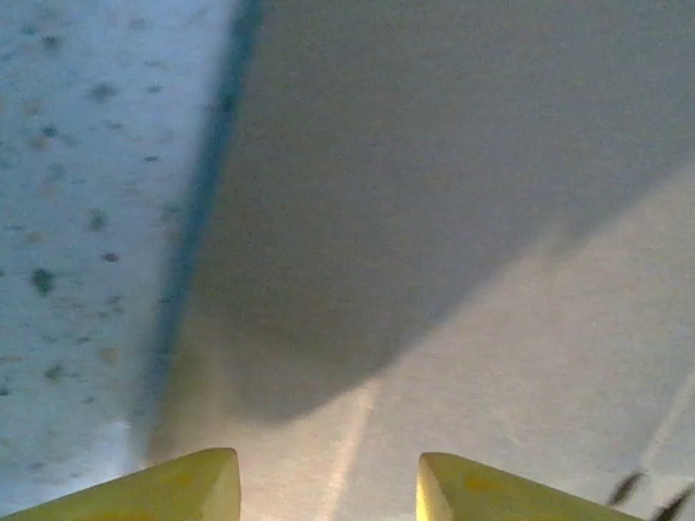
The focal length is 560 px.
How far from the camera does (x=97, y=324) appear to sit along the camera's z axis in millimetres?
87

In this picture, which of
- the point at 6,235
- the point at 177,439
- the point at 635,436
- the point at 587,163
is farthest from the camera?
the point at 635,436

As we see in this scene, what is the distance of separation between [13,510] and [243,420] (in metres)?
0.042

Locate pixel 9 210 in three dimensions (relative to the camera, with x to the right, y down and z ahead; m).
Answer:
(-0.046, -0.007, 0.074)

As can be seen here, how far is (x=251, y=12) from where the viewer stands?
0.082 metres

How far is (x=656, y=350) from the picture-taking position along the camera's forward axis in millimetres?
195

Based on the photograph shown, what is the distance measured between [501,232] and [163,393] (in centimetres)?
8.1

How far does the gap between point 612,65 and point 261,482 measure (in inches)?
4.74

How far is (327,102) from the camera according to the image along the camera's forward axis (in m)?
0.094

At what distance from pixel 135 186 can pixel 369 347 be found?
0.198 ft

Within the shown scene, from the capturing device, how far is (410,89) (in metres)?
0.102

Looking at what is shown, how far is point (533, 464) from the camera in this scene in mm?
179

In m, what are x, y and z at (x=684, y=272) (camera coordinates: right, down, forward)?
(0.108, 0.004, 0.183)

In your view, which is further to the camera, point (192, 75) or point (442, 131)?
point (442, 131)

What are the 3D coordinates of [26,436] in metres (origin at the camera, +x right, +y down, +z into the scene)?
(-0.052, 0.029, 0.087)

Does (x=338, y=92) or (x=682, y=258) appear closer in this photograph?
(x=338, y=92)

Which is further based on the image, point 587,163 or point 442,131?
point 587,163

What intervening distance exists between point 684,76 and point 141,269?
0.138 metres

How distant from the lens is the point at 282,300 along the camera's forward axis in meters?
0.104

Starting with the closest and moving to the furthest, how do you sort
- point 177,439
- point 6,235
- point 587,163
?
point 6,235 < point 177,439 < point 587,163

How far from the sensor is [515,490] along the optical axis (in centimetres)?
7.6

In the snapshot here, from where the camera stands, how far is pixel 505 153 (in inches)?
4.75

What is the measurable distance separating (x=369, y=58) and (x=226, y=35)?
0.025 metres
